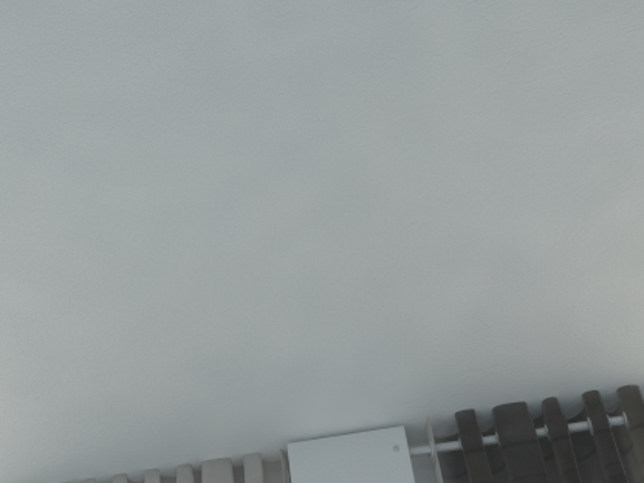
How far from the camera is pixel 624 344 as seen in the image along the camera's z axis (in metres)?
4.22

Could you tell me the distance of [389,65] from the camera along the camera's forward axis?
3.44m

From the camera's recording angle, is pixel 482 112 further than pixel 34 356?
No

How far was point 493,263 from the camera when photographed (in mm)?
3932

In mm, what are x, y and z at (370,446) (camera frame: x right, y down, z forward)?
(154, 642, 4298)

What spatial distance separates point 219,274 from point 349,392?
0.65 metres

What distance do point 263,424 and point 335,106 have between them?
4.02ft

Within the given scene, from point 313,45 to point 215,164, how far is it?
1.38ft

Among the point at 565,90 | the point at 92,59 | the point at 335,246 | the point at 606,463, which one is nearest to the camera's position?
the point at 92,59

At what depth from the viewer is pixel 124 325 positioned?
393 centimetres

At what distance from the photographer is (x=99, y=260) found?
148 inches

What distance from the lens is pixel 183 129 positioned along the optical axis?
11.5 ft

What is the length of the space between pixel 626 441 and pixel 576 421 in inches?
6.7

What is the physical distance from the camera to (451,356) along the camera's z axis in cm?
417

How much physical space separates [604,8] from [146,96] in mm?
1113

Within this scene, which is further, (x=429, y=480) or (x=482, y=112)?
(x=429, y=480)

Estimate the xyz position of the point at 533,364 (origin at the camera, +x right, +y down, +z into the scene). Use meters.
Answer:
(0.64, 0.38, 4.24)

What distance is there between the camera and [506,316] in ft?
13.4

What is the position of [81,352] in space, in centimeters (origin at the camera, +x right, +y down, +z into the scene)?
(-71, 32, 399)

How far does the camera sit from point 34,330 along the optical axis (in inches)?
154

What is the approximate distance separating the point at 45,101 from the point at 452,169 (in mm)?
1074

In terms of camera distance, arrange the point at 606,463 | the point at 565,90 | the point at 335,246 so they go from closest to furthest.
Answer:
the point at 565,90, the point at 335,246, the point at 606,463

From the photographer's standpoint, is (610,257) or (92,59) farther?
(610,257)
